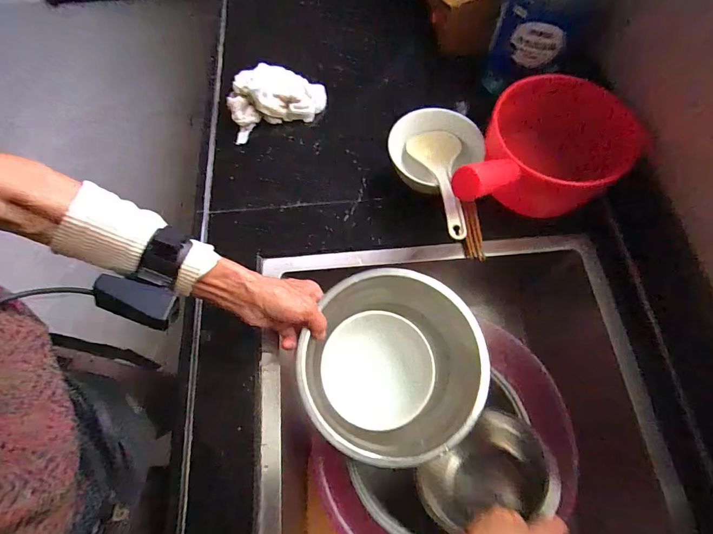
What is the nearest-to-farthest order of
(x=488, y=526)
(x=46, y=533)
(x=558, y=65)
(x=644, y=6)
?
(x=46, y=533), (x=488, y=526), (x=644, y=6), (x=558, y=65)

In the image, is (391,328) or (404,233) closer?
(391,328)

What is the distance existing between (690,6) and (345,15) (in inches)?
21.35

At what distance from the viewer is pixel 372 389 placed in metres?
0.416

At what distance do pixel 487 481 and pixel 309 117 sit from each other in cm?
57.6

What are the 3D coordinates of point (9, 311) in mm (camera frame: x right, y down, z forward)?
(-292, 37, 316)

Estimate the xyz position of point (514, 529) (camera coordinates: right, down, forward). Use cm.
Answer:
(14.7, 24.5, 34.9)

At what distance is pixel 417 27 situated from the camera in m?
0.722

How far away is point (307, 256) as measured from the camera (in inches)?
20.26

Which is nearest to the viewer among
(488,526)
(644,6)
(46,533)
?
(46,533)

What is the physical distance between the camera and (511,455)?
478 mm

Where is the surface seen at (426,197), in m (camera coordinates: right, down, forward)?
(0.098, -0.098, 0.531)

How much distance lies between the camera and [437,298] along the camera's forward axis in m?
0.456

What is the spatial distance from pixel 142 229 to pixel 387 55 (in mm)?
678

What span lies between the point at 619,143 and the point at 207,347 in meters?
0.662

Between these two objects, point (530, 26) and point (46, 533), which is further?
point (530, 26)

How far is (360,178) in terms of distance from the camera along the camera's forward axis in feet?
1.836

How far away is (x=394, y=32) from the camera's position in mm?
750

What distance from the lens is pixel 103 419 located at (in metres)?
0.347

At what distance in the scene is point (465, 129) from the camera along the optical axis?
52.4 centimetres

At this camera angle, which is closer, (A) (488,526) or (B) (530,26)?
(A) (488,526)

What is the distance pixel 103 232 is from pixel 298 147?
32.0 cm

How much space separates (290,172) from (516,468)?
0.506 metres
